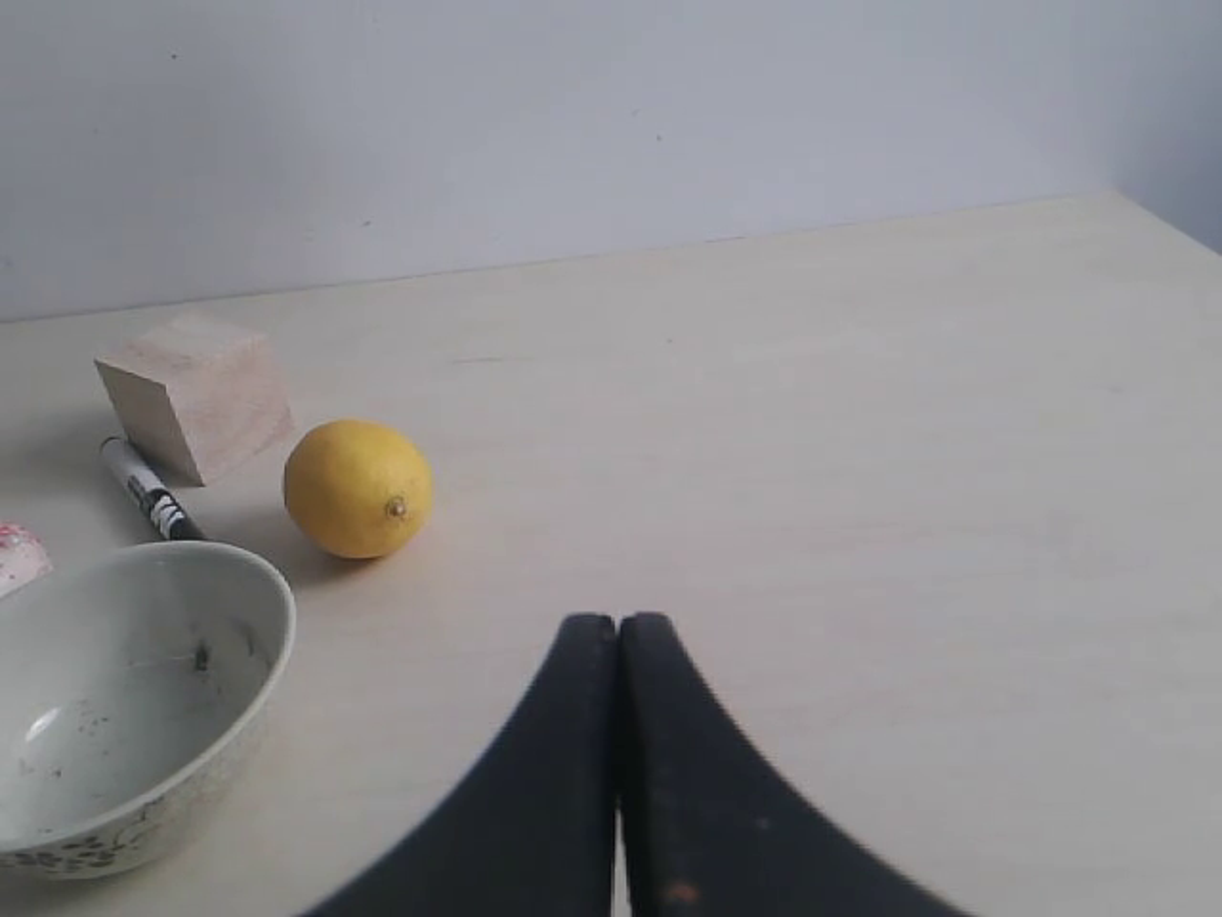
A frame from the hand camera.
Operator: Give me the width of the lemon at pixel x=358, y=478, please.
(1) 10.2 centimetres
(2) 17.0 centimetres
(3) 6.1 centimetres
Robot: 3
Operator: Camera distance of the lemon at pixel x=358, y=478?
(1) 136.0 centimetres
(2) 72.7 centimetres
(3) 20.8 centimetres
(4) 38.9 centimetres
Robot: 4
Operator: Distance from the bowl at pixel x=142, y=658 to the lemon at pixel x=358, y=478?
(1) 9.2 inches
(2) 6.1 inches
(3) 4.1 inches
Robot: 3
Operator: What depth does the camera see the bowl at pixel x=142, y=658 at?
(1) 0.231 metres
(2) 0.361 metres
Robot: 2
